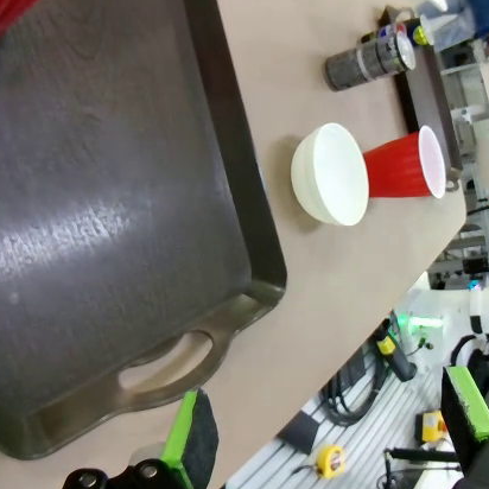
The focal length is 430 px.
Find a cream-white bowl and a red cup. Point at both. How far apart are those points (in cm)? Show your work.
Cream-white bowl: at (328, 169), depth ≈ 44.8 cm
Red cup: at (407, 167), depth ≈ 50.2 cm
Difference across the image ≈ 10.0 cm
Depth difference = 50.2 − 44.8 = 5.4 cm
Total distance = √(difference across the image² + depth difference²) = √(10.0² + 5.4²) = 11.4 cm
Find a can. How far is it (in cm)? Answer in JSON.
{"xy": [378, 58], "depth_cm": 50.6}
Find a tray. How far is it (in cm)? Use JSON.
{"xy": [101, 222], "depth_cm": 27.9}
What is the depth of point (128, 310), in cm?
29.1
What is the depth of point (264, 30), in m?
0.450
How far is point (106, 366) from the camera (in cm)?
26.8
